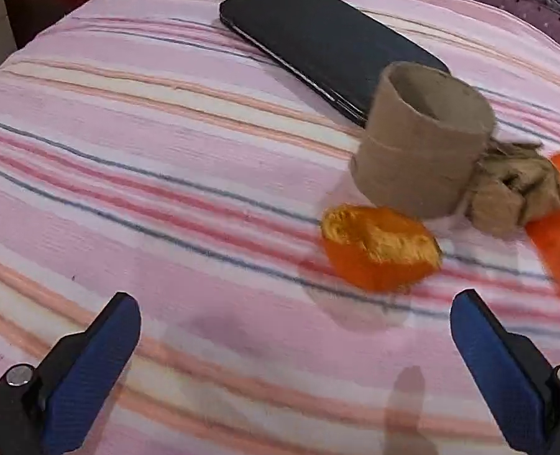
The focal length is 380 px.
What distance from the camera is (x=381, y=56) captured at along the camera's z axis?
20.6 centimetres

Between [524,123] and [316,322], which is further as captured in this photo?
[524,123]

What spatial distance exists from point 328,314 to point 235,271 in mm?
36

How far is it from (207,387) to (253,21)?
0.21 meters

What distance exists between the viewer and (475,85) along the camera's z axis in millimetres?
215

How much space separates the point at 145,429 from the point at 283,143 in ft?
0.44

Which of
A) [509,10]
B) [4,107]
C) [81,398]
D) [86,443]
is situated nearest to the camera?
[81,398]

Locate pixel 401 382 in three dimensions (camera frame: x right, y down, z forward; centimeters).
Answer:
(4.0, 5.3, 11.8)

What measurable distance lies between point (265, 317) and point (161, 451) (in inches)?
2.28

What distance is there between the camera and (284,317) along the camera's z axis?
0.427 feet

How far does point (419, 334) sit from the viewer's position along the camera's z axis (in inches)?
5.05

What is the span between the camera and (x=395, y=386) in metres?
0.12

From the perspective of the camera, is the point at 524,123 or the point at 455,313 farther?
the point at 524,123

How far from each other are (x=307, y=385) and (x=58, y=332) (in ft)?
0.29

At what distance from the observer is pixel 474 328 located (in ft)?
0.31

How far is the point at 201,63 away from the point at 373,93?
10.3 centimetres

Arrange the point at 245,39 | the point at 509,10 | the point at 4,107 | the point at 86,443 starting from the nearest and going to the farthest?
1. the point at 86,443
2. the point at 4,107
3. the point at 245,39
4. the point at 509,10

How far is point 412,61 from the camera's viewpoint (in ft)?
0.68

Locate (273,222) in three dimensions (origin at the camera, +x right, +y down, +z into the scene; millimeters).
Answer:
(-3, -2, 152)

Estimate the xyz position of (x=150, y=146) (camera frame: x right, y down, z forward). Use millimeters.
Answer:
(-61, -37, 171)

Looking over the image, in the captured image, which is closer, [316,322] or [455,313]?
[455,313]

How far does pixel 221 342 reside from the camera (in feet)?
0.41

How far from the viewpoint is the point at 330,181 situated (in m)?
0.17
